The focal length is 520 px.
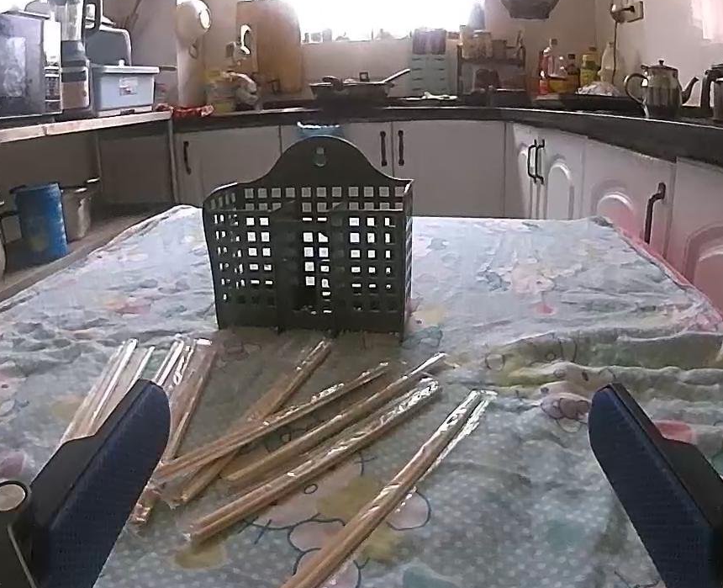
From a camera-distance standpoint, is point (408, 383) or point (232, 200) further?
point (232, 200)

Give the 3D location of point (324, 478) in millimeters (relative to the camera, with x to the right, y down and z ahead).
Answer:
(-21, 102, 273)

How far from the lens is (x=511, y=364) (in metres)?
0.370

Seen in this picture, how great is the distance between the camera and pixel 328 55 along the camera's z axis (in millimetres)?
2255

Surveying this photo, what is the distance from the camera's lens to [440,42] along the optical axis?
2.165 meters

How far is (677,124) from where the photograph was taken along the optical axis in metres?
0.551

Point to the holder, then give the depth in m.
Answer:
(314, 252), 0.435 m

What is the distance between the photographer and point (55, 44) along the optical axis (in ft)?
3.651

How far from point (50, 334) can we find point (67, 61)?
3.802 feet

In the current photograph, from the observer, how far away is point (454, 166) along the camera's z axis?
182.0 cm

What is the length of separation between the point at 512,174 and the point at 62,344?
5.248ft

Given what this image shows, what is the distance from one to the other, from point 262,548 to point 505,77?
226.4 centimetres

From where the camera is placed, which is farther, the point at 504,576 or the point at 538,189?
the point at 538,189

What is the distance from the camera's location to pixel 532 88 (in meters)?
2.055

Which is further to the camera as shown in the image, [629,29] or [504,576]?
[629,29]

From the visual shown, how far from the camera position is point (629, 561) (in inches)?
7.36

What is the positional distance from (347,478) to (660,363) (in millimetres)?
251

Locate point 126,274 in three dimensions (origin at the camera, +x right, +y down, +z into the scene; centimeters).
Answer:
(-29.9, -2.0, 60.9)

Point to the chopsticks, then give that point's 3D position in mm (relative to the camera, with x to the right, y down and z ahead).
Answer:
(302, 433), at (-37, 87, 311)
